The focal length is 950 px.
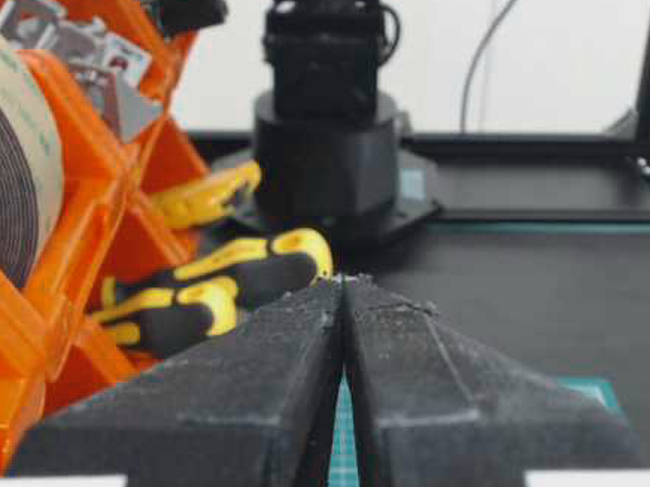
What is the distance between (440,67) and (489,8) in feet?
0.61

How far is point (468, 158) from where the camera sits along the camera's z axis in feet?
3.23

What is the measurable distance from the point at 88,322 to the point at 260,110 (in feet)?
1.59

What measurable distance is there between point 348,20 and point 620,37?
1803 millimetres

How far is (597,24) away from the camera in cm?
232.8

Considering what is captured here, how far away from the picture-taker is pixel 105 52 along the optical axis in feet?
1.18

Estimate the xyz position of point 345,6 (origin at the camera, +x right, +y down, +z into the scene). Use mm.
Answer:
(15, -180, 723)

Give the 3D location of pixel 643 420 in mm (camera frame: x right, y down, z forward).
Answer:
(206, 115, 605)

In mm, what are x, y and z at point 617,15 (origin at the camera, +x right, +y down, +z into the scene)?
(722, -563, 2321)

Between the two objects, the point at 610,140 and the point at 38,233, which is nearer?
the point at 38,233

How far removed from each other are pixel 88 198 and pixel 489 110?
222.3cm

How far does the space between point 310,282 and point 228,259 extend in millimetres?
35

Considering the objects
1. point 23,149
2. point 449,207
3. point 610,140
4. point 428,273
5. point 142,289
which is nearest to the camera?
point 23,149

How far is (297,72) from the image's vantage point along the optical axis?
2.559ft

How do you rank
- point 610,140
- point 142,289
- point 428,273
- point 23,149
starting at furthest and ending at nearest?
point 610,140 → point 428,273 → point 142,289 → point 23,149

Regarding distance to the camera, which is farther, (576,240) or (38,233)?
(576,240)

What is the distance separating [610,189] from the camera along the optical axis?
3.031 feet

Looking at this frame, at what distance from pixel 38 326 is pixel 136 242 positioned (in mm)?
210

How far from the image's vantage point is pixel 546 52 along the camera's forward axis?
7.740 ft

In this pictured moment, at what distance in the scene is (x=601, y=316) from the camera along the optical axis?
71.4cm

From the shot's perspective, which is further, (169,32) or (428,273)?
(428,273)

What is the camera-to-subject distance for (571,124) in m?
2.46

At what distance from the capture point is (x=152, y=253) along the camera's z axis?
1.428ft
